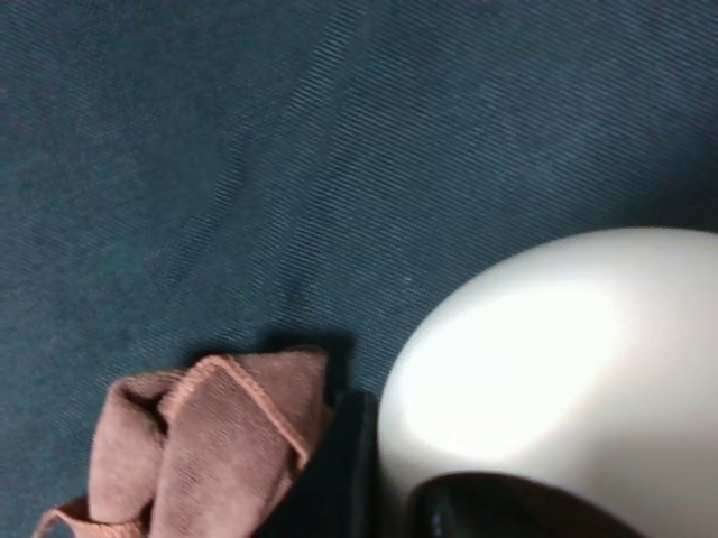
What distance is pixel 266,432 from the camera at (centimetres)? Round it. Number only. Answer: 24
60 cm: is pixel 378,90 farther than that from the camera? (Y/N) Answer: N
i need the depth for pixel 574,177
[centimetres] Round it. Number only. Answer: 25
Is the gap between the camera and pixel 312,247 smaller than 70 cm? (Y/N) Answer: Y
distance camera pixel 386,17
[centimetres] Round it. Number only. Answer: 25
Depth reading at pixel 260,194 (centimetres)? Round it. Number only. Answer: 26
